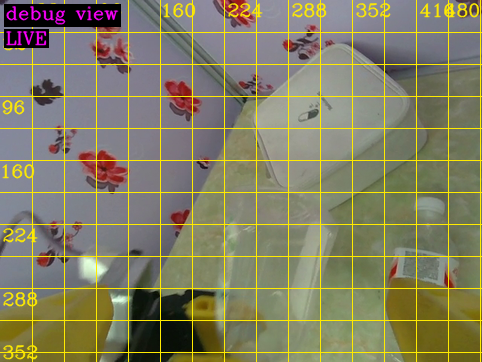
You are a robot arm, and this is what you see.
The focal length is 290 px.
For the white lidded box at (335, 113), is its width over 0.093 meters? Yep.
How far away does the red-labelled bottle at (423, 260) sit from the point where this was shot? Roughly 0.311 meters from the viewpoint.
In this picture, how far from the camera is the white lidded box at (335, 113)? Estimated at 0.457 meters.
